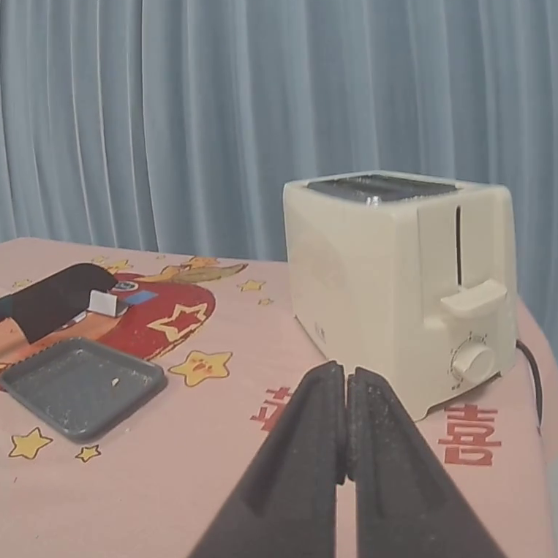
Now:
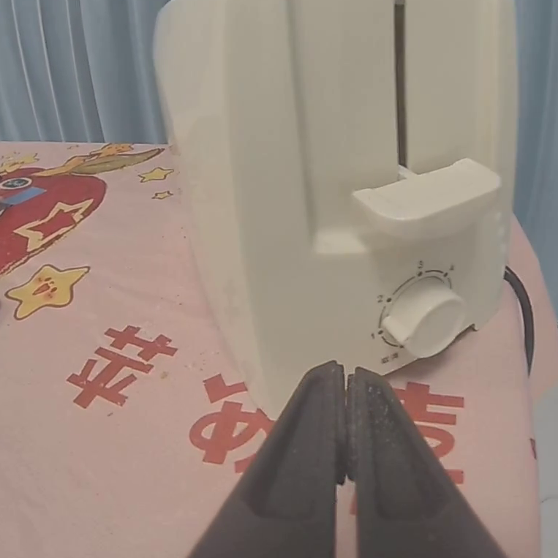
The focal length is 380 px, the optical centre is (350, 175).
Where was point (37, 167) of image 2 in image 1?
[135, 273]
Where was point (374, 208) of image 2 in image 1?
[449, 305]
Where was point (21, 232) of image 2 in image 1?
[155, 326]
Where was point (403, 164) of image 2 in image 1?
[460, 284]
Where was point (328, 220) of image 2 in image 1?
[429, 312]
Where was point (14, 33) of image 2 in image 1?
[73, 140]
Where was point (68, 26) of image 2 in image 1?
[129, 142]
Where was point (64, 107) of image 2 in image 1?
[119, 212]
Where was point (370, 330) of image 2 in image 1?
[447, 369]
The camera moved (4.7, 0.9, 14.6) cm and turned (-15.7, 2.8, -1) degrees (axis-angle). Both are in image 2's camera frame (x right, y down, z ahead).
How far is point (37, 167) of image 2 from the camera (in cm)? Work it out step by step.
Match in image 1: (135, 273)
Lens distortion: too large to triangulate
Estimated depth ≈ 43.7 cm
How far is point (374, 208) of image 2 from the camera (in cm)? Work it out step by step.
Match in image 1: (449, 305)
Lens distortion: too large to triangulate
Estimated depth ≈ 11.2 cm
